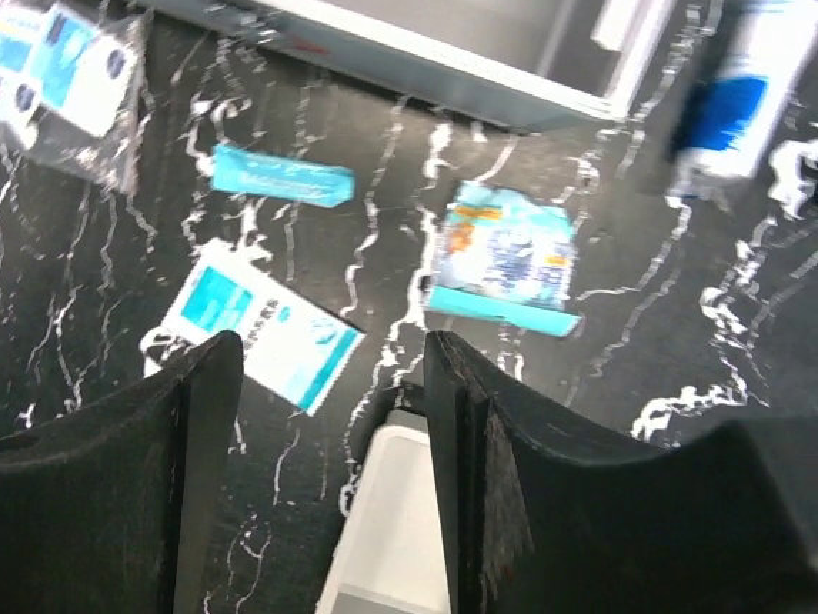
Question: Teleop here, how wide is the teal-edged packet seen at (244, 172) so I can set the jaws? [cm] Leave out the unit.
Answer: 2.1

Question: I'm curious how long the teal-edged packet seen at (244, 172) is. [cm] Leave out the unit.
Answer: 7.6

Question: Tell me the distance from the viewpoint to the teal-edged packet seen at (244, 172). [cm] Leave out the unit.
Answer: 30.1

